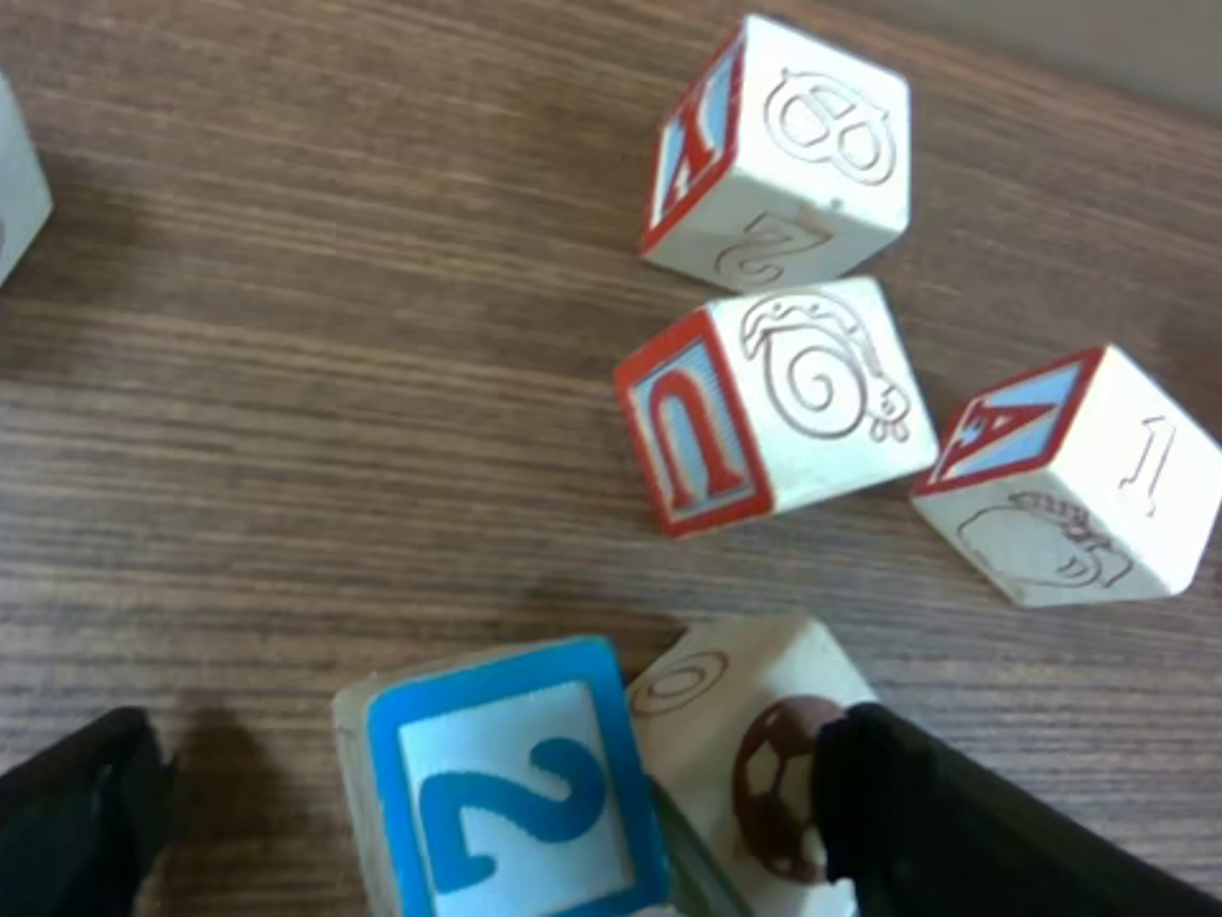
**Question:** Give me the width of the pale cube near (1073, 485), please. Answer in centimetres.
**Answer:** 4.6 cm.

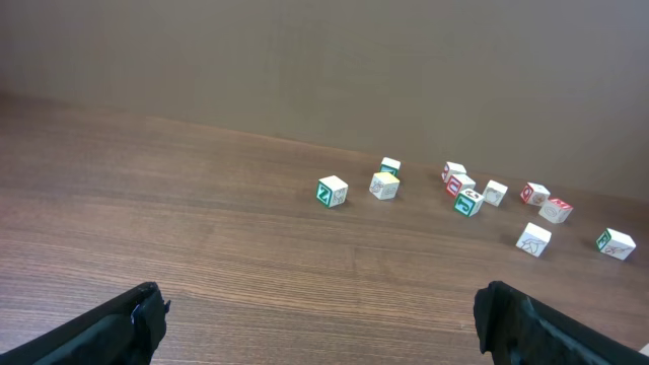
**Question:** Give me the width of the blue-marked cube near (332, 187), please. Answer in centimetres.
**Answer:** 4.1 cm.

